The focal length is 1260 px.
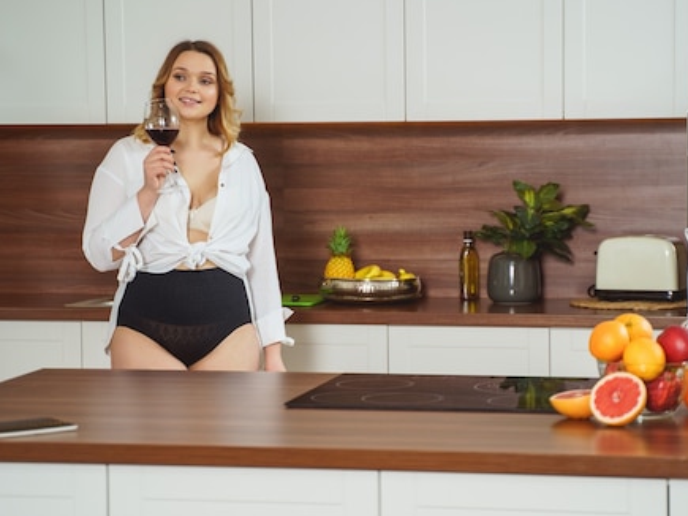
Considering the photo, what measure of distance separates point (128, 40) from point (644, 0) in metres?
1.72

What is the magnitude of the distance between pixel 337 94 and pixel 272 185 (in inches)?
24.7

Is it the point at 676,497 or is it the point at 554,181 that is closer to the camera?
the point at 676,497

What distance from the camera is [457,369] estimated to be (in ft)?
13.0

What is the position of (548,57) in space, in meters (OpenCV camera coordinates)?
(0.66, -0.65, 4.08)

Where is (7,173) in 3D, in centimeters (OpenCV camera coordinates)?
(-130, -33, 490)

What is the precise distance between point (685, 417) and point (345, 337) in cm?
197

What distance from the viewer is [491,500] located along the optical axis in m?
1.92

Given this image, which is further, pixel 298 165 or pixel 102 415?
pixel 298 165

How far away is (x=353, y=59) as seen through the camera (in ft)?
13.7

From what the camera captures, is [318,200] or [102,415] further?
[318,200]

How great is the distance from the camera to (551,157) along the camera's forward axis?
452cm

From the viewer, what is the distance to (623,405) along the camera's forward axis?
6.72ft

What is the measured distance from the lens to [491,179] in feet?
15.0

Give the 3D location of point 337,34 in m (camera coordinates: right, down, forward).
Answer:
(-0.02, -0.74, 4.20)

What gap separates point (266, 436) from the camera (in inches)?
80.5

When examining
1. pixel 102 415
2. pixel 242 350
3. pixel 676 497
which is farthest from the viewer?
pixel 242 350

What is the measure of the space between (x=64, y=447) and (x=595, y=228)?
285 centimetres

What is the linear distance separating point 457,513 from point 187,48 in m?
2.09

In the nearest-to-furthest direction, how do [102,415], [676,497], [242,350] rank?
[676,497] < [102,415] < [242,350]

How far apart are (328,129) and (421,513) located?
2.85 m

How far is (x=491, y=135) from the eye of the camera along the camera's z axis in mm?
4551

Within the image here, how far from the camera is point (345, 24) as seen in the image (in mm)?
4188
